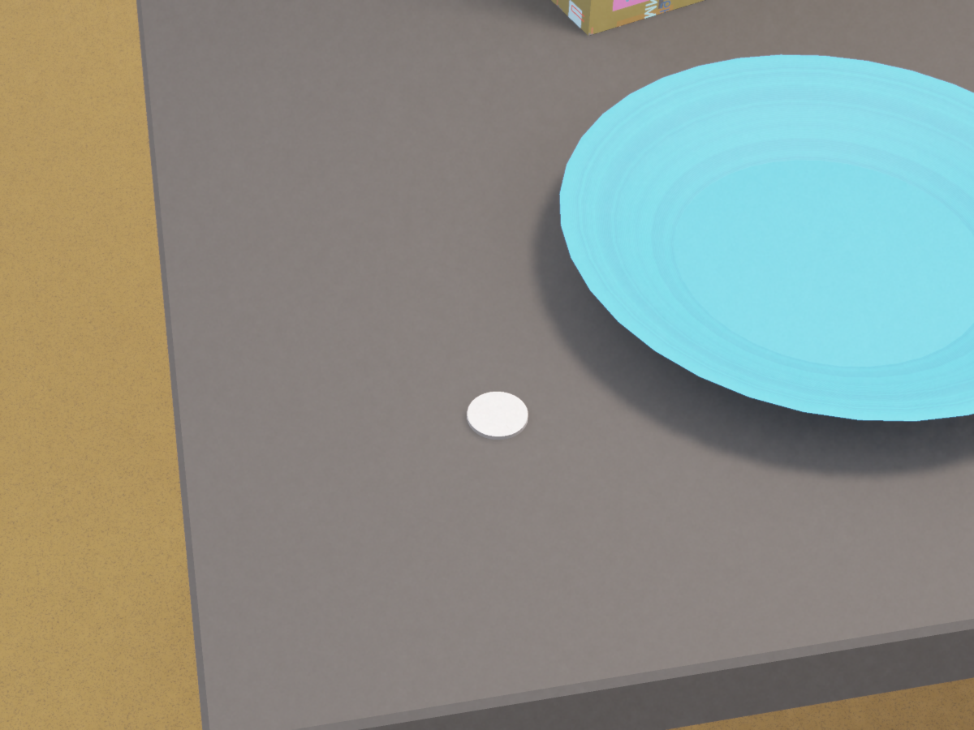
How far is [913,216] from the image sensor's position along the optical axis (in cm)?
56.0

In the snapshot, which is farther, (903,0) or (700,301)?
(903,0)

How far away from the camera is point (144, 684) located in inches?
54.82

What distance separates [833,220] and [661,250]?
66 millimetres

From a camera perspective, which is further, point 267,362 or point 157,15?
point 157,15

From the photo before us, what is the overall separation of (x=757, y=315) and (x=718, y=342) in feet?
0.081

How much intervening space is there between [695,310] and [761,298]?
2.5cm

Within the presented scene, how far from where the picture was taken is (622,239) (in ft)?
1.753

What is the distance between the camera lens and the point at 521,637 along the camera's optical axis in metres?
0.436

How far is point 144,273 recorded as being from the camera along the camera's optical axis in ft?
5.800

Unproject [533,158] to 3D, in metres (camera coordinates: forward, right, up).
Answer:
(0.585, 0.017, 0.076)

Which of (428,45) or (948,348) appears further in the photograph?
(428,45)

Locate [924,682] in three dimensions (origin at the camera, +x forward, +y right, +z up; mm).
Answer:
(459, 126, -92)

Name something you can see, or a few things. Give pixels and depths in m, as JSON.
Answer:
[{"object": "coin", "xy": [497, 415], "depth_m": 0.491}]

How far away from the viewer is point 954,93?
0.583m

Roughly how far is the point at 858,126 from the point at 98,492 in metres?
1.108

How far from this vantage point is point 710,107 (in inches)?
22.98

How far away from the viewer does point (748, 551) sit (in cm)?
45.8
